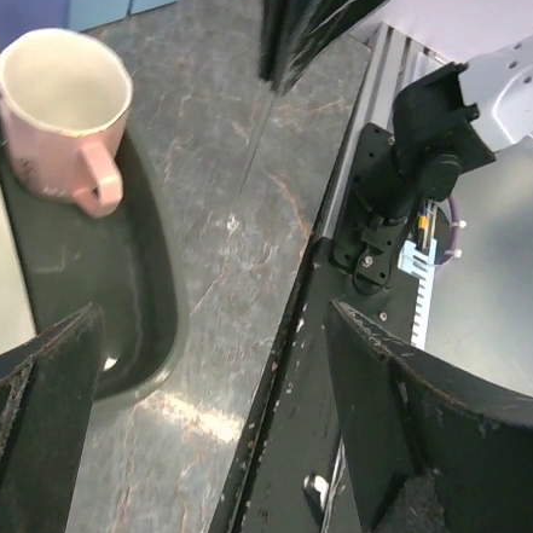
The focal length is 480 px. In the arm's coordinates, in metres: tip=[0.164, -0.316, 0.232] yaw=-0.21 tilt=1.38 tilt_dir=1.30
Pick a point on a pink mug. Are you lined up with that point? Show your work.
Pink mug: at (63, 85)
Where the gripper would land if lowered straight down: (126, 422)
Gap right in the image: about -0.077 m
Gap up in the image: about 0.220 m
Image right, in the arm's axes = (cos(yaw), sin(yaw)) = (cos(-0.21), sin(-0.21)) = (0.978, -0.208)
Image up, in the arm's axes = (-sin(yaw), cos(yaw)) = (0.208, 0.978)
Move = gap right * image right + gap up * image up = -0.077 * (0.978, -0.208) + 0.220 * (0.208, 0.978) = (-0.030, 0.231) m
Goal = tip + move = (0.164, -0.316) + (-0.030, 0.231) = (0.134, -0.085) m
Distance to move = sqrt((-0.030)^2 + 0.231^2) = 0.233 m
Lined up (within 0.02 m)? 0.233 >= 0.02, so no
